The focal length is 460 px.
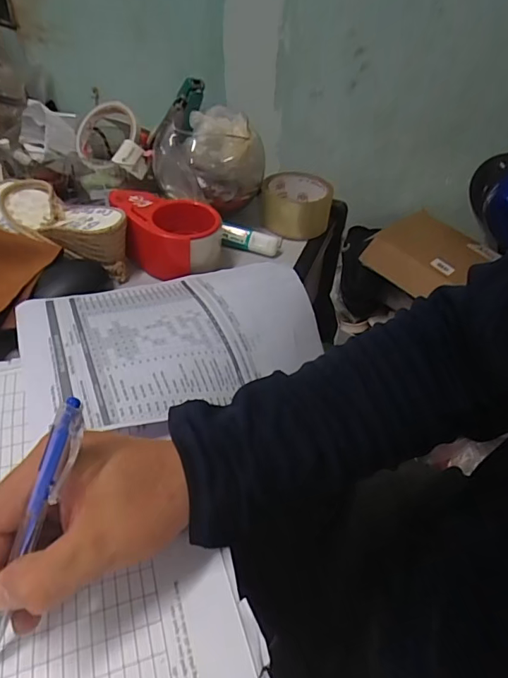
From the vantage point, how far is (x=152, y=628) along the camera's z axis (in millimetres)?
233

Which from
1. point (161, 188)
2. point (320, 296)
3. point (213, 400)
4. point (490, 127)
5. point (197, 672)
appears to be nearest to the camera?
point (197, 672)

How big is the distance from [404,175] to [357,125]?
0.183 m

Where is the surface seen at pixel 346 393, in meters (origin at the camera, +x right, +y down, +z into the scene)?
(0.060, 0.035, 0.294)

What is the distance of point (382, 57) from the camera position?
108.7 cm

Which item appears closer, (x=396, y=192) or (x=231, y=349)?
(x=231, y=349)

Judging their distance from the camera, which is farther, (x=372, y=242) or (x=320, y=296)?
(x=372, y=242)

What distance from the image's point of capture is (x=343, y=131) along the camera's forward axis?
1.205m

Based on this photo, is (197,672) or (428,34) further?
(428,34)

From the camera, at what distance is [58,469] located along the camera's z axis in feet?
0.686

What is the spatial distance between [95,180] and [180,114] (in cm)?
14.8

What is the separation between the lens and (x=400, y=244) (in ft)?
3.645

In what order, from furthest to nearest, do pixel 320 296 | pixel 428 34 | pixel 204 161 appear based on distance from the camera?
pixel 428 34 → pixel 320 296 → pixel 204 161

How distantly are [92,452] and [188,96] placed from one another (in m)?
0.471

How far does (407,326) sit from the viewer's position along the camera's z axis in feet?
1.074

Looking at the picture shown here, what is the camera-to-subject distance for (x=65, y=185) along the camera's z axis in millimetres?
604

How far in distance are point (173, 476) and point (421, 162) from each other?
3.806 feet

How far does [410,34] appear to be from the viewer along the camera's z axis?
41.59 inches

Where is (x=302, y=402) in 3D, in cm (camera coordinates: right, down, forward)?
(3.0, 4.0, 28.6)

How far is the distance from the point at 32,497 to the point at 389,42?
122.3 cm

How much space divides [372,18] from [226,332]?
46.31 inches

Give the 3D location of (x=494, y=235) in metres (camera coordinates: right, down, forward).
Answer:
(0.586, -0.251, 1.108)

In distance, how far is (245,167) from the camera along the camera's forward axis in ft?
1.795
